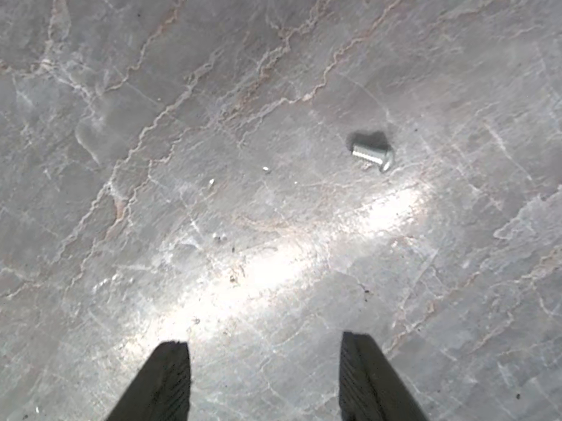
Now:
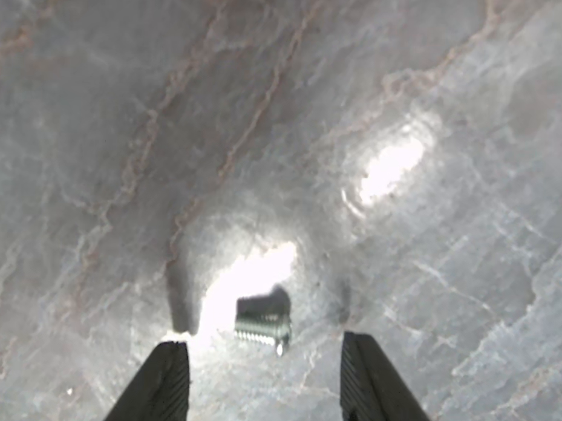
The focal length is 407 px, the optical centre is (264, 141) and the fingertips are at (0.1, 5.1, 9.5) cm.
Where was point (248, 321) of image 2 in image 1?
[362, 147]
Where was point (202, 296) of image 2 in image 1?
[333, 122]
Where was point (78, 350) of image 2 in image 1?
[230, 149]
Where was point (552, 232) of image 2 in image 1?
out of view
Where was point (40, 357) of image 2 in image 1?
[200, 149]
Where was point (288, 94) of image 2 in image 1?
out of view
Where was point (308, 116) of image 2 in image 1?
out of view
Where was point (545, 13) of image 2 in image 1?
out of view
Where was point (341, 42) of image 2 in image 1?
out of view
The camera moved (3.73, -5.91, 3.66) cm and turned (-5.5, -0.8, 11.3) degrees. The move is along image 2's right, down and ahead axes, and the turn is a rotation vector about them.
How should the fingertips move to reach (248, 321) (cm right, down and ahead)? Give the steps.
Same point in image 1: (362, 147)
Lens distortion: small
Corrected for the turn = (362, 147) rotated by (5.5, 0.8, -11.3) degrees = (364, 88)
Parallax in y = 88 - 321 = -233 px
Pixels from centre = 88 - 141 = -53 px
Depth = (focal length · move down - pixels from centre · move ahead) / parallax = (407 · (-5.91) - (-53) · 3.66) / (-233) = (-2405.37 - (-193.98)) / (-233) = -2211.39 / (-233) = 9.5 cm
Right of the camera ≈ -0.4 cm
Down from the camera ≈ 3.9 cm
From the fingertips = (right, down, depth) - fingertips = (-0.4, 3.9, 9.5) - (0.1, 5.1, 9.5) = (-0.5, -1.2, 0.0) cm
If I closed now, would that point be between the fingertips? maybe
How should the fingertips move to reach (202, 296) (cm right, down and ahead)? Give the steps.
Same point in image 1: (333, 122)
Lens distortion: small
Corrected for the turn = (333, 122) rotated by (5.5, 0.8, -11.3) degrees = (331, 69)
Parallax in y = 69 - 296 = -227 px
Pixels from centre = 69 - 141 = -72 px
Depth = (focal length · move down - pixels from centre · move ahead) / parallax = (407 · (-5.91) - (-72) · 3.66) / (-227) = (-2405.37 - (-263.52)) / (-227) = -2141.85 / (-227) = 9.4 cm
Right of the camera ≈ -1.4 cm
Down from the camera ≈ 3.4 cm
From the fingertips = (right, down, depth) - fingertips = (-1.4, 3.4, 9.4) - (0.1, 5.1, 9.5) = (-1.5, -1.7, -0.1) cm
If I closed now, would that point be between the fingertips? maybe
